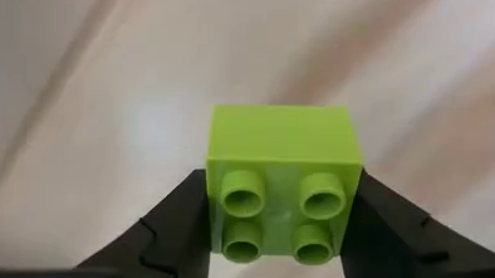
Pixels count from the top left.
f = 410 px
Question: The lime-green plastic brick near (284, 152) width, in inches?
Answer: 1.2 in

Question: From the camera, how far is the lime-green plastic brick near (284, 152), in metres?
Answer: 0.082 m

